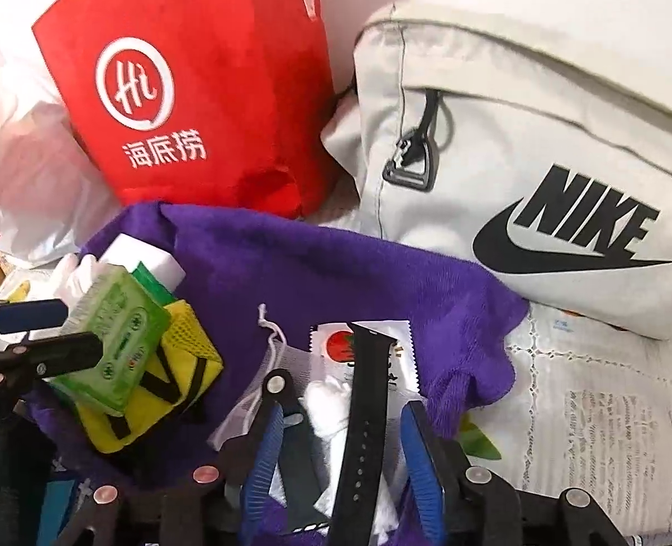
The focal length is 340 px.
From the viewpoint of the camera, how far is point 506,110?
0.529 ft

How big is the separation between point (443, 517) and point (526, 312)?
18.5 cm

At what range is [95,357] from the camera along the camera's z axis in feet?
0.45

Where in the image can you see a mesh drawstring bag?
[298, 363]

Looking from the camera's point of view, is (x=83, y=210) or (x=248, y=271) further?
(x=83, y=210)

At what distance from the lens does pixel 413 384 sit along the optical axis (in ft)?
0.60

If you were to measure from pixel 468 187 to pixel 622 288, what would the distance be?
0.405 feet

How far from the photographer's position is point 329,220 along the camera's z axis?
0.978 feet

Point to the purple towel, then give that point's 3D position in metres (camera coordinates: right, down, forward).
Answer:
(335, 272), at (0.000, -0.001, 0.236)

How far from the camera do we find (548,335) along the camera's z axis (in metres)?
0.20

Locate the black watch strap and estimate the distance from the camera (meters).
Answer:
(363, 434), 0.147 meters

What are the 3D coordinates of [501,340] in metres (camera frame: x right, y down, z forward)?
(0.094, 0.036, 0.176)

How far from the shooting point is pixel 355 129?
234 mm

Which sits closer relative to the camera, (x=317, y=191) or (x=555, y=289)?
(x=555, y=289)

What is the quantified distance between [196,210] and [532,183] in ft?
0.83

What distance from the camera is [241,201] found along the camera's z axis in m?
0.27

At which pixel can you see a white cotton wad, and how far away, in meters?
[329,411], 0.154 meters

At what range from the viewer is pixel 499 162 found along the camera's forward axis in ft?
0.56

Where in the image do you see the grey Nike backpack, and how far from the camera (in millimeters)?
(558, 166), 157 millimeters

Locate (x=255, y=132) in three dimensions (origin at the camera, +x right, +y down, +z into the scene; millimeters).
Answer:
(-56, -100, 223)

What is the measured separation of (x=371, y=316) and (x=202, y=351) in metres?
0.11

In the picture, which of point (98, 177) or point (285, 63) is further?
point (98, 177)
